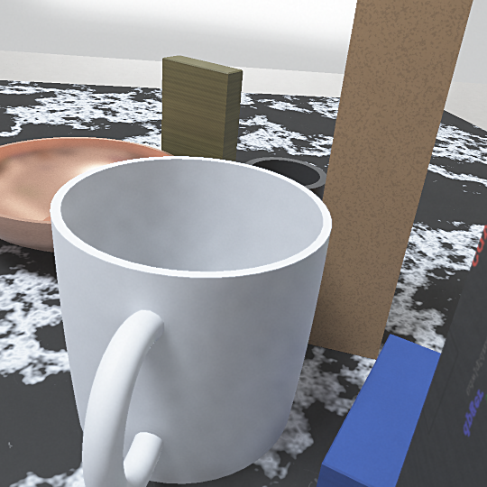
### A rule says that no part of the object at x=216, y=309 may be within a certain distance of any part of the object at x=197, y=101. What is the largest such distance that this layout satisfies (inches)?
5.6 inches

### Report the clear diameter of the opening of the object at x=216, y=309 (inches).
3.5 inches

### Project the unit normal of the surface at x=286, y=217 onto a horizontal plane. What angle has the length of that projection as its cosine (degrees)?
0 deg

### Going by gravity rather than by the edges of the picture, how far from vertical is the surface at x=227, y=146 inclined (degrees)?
0 deg

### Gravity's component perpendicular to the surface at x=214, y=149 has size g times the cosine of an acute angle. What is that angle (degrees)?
90 deg

